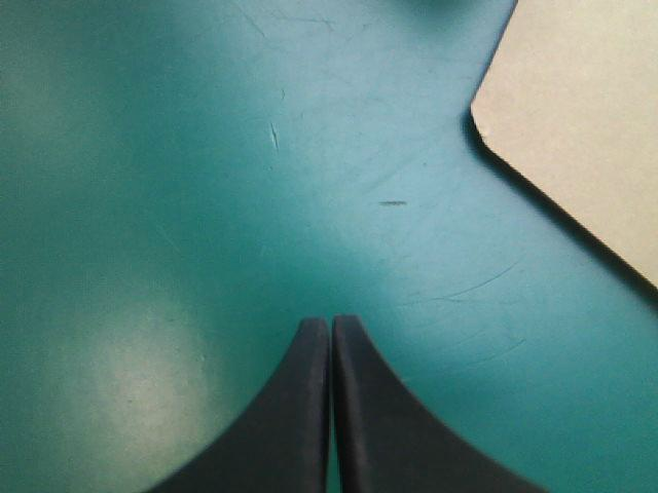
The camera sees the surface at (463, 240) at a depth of 18.3 cm.
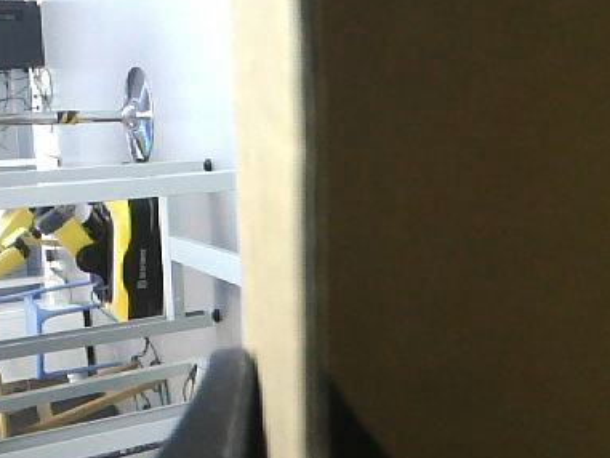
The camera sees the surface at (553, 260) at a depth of 10.1 cm.
